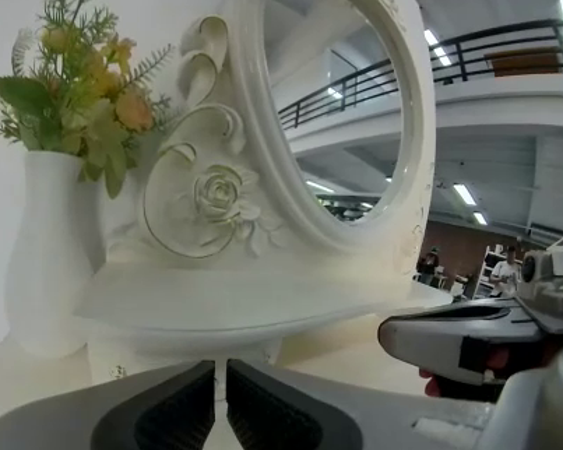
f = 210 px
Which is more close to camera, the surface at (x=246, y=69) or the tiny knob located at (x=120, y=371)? The tiny knob located at (x=120, y=371)
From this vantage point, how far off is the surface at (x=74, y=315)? 7.9 cm
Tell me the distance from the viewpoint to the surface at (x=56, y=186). 11.4 cm
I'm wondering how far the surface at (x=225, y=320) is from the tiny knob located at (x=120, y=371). 8.7 cm
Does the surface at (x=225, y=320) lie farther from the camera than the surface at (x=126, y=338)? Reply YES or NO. YES
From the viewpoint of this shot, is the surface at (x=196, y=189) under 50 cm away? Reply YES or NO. YES
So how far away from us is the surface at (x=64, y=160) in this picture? 11.6 cm
